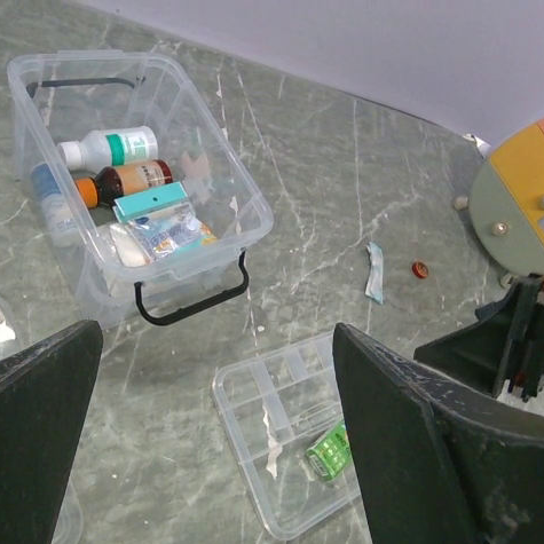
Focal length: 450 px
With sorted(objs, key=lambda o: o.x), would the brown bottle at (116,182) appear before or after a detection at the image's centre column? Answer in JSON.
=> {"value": "before"}
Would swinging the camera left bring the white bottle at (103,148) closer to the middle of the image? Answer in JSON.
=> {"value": "yes"}
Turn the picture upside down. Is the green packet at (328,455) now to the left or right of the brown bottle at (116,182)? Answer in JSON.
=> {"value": "left"}
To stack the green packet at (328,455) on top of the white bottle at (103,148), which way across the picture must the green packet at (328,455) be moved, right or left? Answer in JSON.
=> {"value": "left"}
